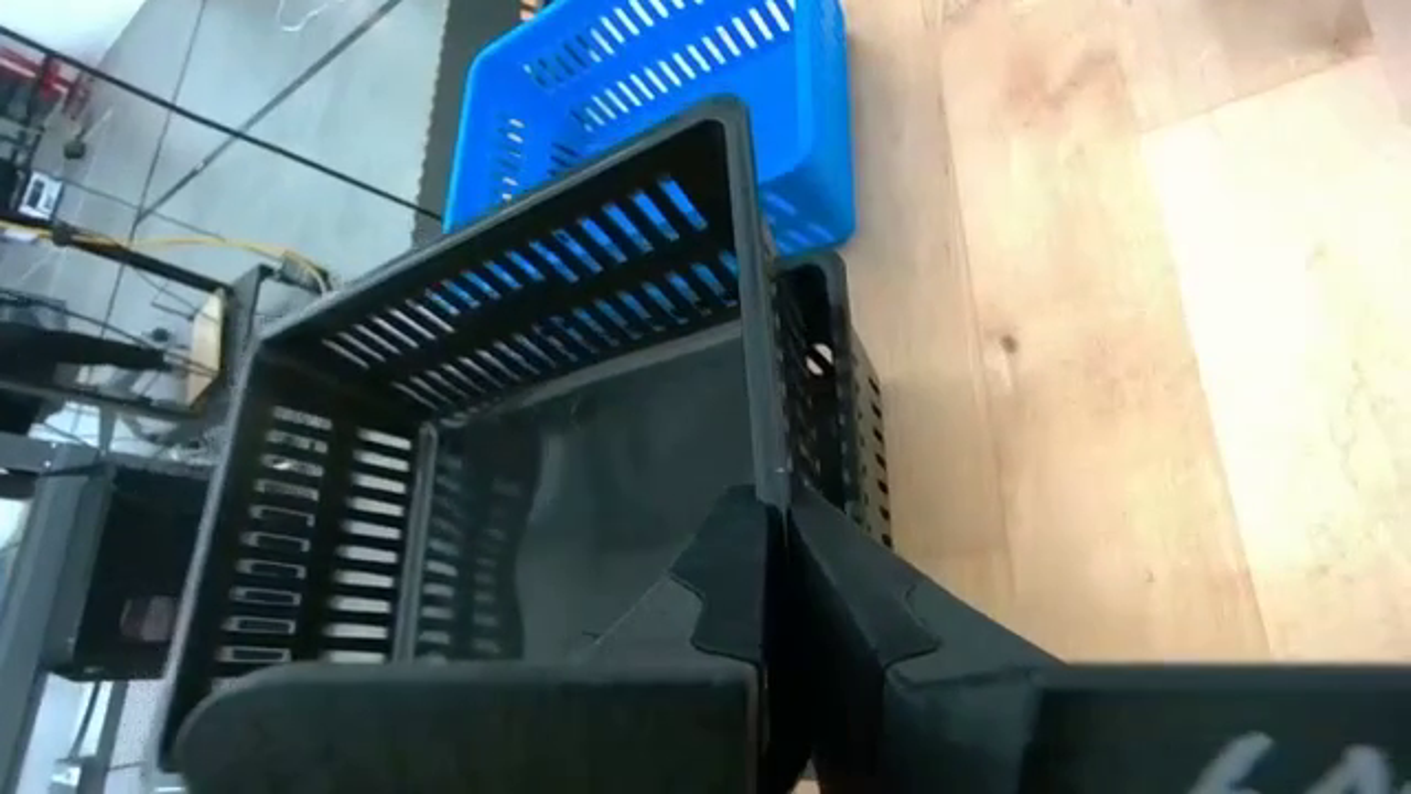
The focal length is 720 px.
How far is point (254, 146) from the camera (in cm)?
311.8
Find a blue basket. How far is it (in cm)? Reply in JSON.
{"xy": [614, 62], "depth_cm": 27.4}
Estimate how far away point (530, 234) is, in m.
0.15
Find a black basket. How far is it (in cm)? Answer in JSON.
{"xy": [508, 415], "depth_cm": 20.4}
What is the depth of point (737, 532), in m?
0.09
